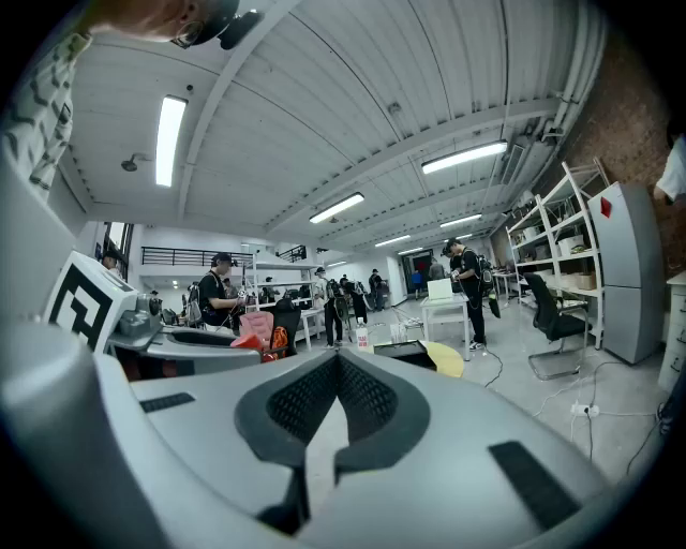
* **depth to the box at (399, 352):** 2.3 feet
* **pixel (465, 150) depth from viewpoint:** 4.6 feet
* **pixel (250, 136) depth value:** 4.4 feet
